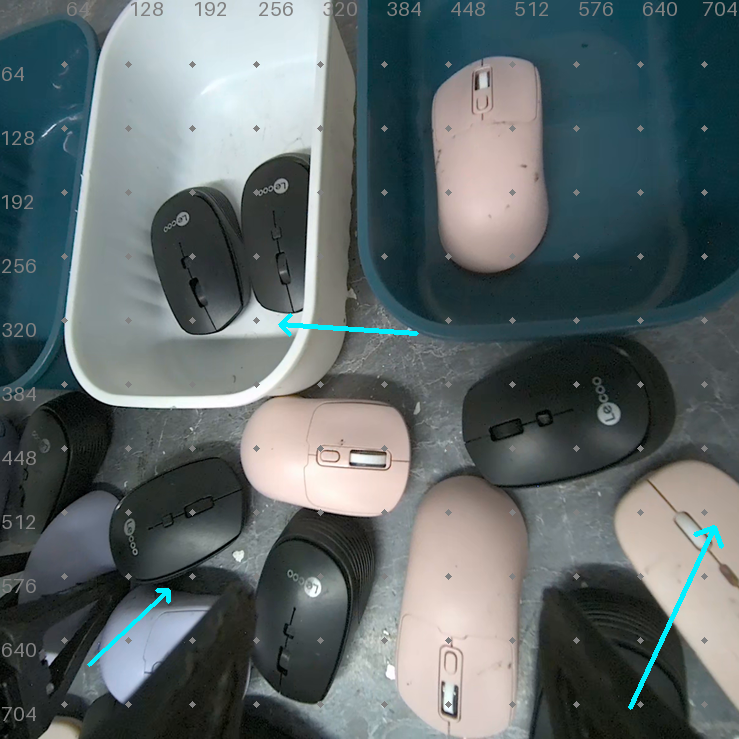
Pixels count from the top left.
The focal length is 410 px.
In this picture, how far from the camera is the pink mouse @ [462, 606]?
It's 0.186 m away.
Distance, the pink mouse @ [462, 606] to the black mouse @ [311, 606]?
I'd say 0.079 m.
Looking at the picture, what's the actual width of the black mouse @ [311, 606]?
I'd say 0.059 m.
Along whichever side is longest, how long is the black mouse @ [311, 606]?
That's around 0.096 m.
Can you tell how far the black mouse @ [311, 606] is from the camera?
0.213 m, roughly.
